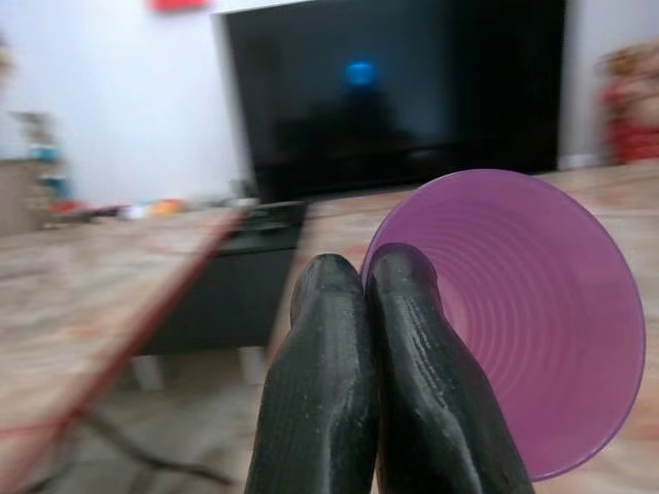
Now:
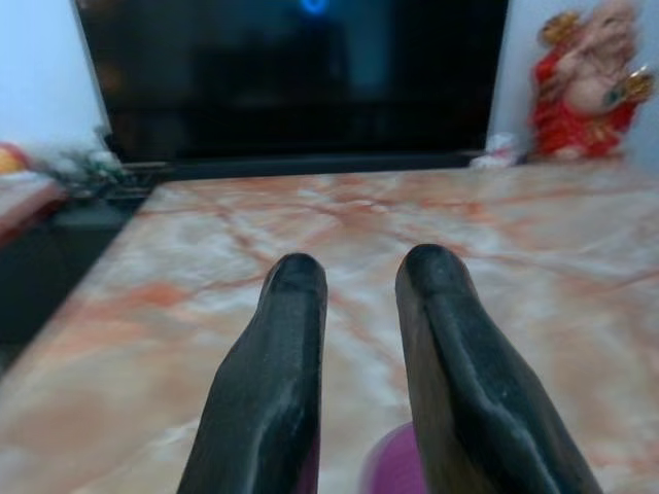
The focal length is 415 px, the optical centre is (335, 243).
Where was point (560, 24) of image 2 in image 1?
[620, 56]
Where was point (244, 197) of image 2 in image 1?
[380, 206]
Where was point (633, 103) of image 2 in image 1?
out of view
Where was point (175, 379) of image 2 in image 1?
hidden
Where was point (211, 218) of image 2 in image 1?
[363, 218]
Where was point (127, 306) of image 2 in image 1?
hidden
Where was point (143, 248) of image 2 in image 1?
[326, 235]
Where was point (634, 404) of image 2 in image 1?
out of view
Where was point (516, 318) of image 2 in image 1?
hidden
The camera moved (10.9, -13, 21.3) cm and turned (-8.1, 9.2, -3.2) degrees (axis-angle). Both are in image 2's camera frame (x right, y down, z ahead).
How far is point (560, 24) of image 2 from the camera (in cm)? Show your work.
Same point in image 1: (620, 56)
Lens distortion: small
With the camera's turn undone = (620, 56) rotated by (8.1, -9.2, 3.2) degrees = (558, 17)
Parallax in y = 17 - 24 = -7 px, too small to triangulate
Depth by eye ≈ 107.2 cm
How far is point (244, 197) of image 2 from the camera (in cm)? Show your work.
Same point in image 1: (380, 206)
Lens distortion: small
With the camera's turn undone = (380, 206) rotated by (8.1, -9.2, 3.2) degrees = (317, 147)
Parallax in x = 317 - 244 = 73 px
Pixels from centre = 317 - 335 = -18 px
Depth = (focal length * move right - pixels from centre * move ahead) / parallax = (415 * 10.9 - (-18) * 21.3) / 73 = (4523.5 - (-383.4)) / 73 = 4906.9 / 73 = 67.2 cm
